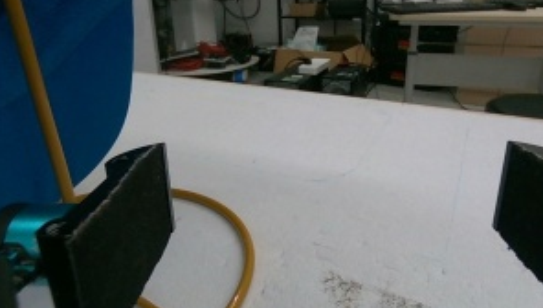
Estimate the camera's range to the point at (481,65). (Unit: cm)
171.8
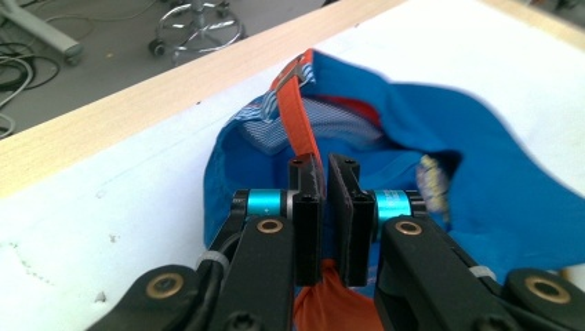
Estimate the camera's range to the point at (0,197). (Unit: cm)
18.1
